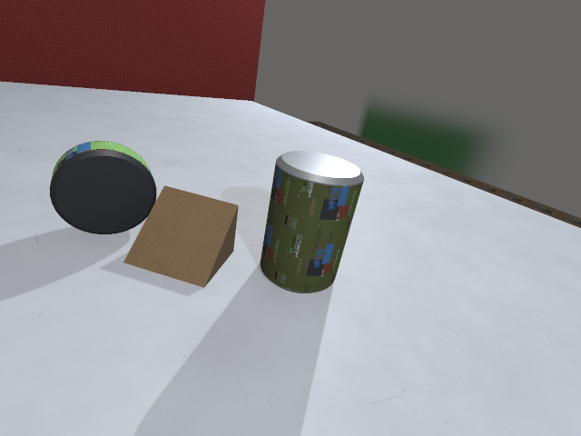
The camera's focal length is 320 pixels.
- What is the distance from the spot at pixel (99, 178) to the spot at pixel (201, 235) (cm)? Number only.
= 10.2
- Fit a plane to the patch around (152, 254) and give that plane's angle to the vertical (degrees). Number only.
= 50
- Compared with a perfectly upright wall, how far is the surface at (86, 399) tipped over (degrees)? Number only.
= 90
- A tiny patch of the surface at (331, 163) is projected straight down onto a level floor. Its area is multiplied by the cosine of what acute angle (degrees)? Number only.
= 0
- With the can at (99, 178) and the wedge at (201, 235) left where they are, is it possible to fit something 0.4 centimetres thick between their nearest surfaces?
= Yes
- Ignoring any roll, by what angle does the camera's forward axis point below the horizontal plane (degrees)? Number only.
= 26
